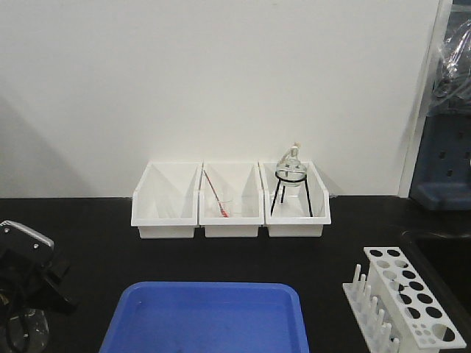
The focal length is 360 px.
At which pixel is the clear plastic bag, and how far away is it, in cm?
(450, 96), 87.3 cm
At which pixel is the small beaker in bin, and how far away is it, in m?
(217, 212), 0.987 m
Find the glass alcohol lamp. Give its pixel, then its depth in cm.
(291, 171), 93.7 cm
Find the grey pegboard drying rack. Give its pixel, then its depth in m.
(441, 180), 1.038 m
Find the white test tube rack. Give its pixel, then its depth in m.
(392, 292), 0.603 m
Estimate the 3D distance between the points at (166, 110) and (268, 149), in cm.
29.9
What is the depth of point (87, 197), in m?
1.08
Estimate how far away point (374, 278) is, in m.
0.70
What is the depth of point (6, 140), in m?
0.99
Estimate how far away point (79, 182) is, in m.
1.06
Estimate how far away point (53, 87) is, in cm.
94.5
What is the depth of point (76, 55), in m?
0.92
